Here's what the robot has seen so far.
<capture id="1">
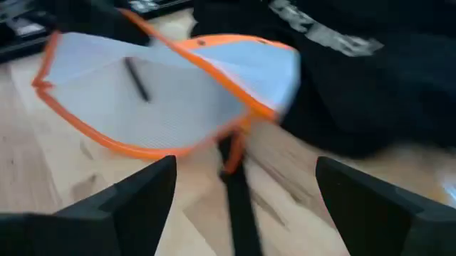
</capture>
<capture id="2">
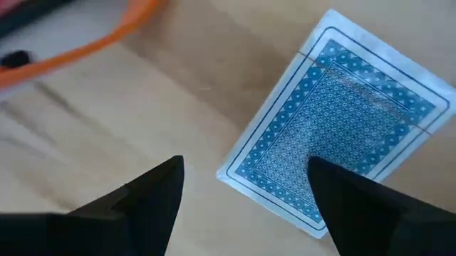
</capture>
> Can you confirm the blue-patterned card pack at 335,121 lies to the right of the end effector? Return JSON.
{"result": true}
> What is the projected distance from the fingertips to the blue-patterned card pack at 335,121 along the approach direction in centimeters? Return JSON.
{"result_cm": 1.7}
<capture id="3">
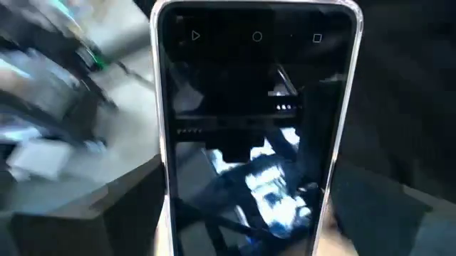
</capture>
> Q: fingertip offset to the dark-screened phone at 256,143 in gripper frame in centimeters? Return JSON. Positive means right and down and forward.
{"right_cm": 0.2, "down_cm": -1.8, "forward_cm": -1.1}
